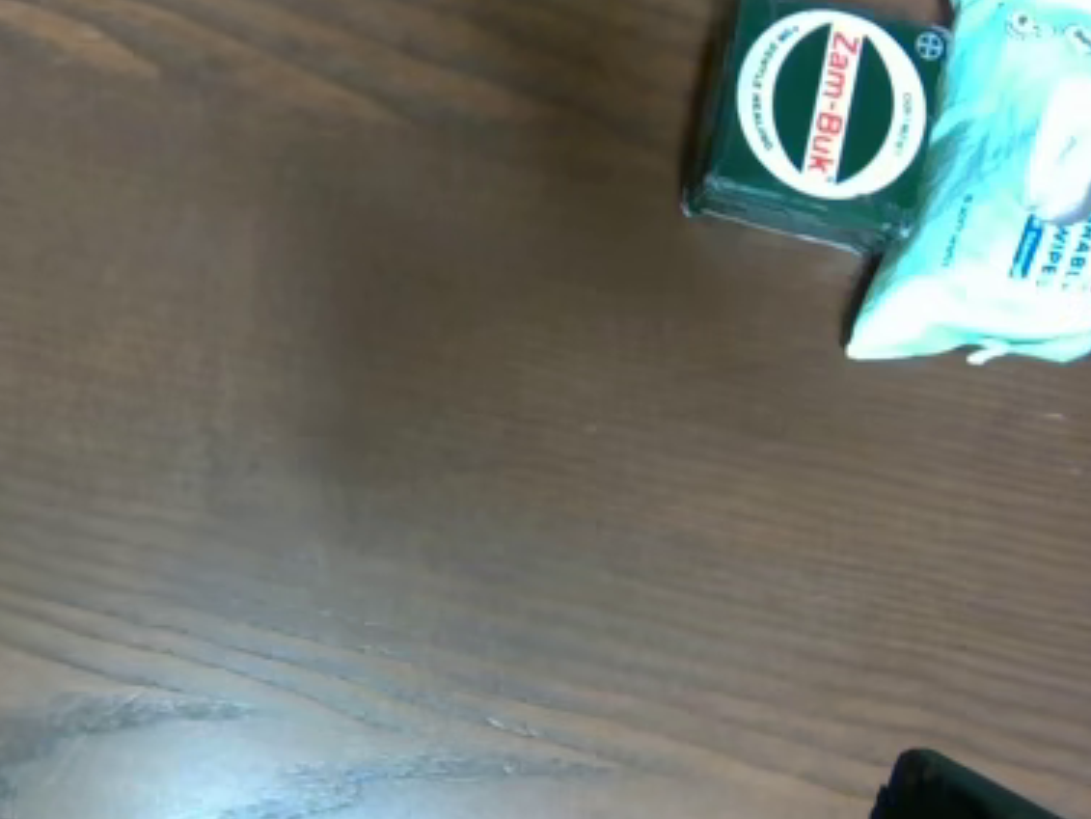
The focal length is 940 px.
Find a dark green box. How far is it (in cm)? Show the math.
Location: (826, 85)
Endpoints: (793, 233), (844, 11)
Size in pixels = √((844 − 793)² + (233 − 11)²) = 228 px
Physical size ≈ 6.4 cm
Depth = focal length × physical size ÷ size in pixels = 940 × 6.4 ÷ 228 = 26.4 cm
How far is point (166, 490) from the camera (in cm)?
28.0
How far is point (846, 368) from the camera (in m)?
0.288
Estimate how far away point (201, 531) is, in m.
0.280
